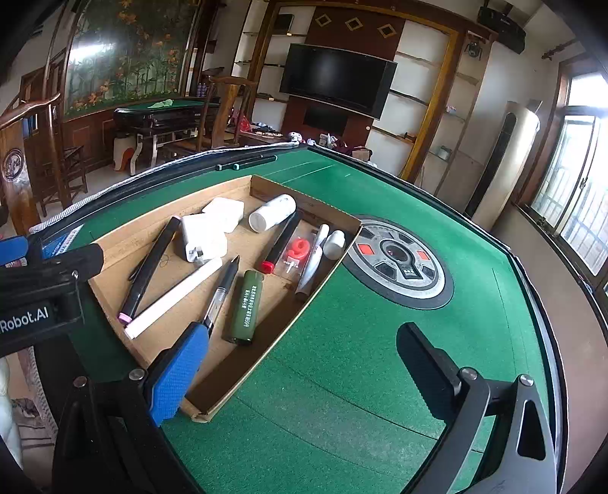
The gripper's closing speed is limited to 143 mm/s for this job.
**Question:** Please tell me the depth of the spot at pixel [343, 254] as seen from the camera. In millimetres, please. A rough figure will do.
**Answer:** 269 millimeters from the camera.

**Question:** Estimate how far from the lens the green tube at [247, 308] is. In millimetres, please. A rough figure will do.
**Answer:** Somewhere near 197 millimeters.

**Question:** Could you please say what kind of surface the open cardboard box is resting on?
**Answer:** A green table top

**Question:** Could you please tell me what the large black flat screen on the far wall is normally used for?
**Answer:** Watching television

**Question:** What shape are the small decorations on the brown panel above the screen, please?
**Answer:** Diamonds

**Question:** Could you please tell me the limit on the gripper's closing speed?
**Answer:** The gripper's closing speed is limited to 143 mm/s.

